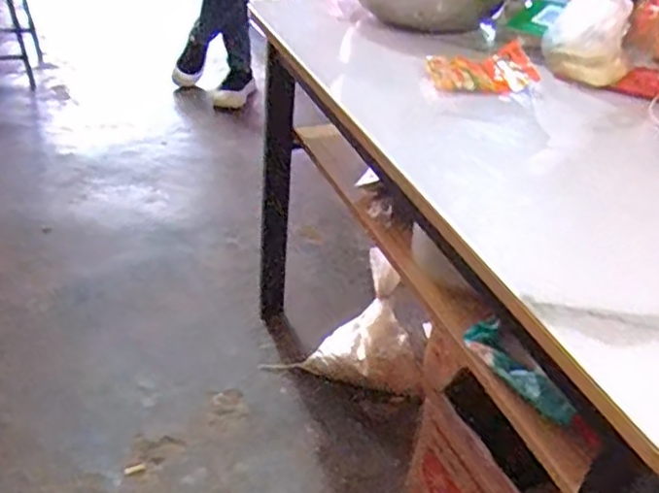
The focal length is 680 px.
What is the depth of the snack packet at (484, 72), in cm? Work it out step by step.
Edges: (432, 83), (533, 63)
Real size ~ 14.0 cm
Apparent size = sqrt((533 - 432)**2 + (83 - 63)**2) = 103 px
Distance from the camera = focal length * real size / apparent size = 680 * 14.0 / 103 = 92.4 cm
